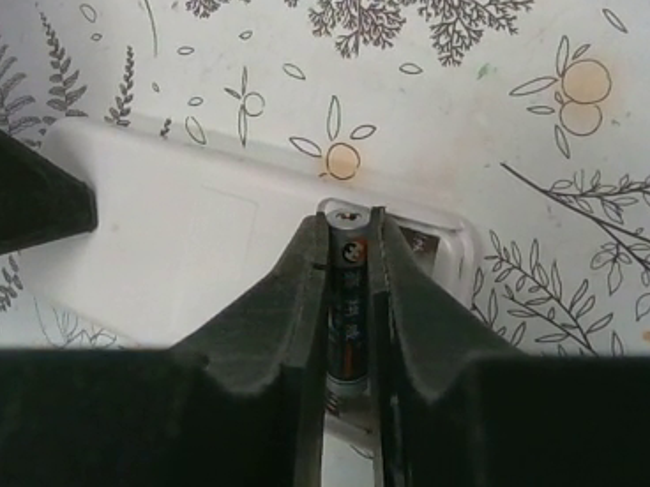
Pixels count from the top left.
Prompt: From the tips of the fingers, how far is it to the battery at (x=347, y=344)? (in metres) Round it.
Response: 0.02 meters

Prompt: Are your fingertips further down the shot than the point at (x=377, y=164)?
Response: yes

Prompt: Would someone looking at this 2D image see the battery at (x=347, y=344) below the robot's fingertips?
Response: yes

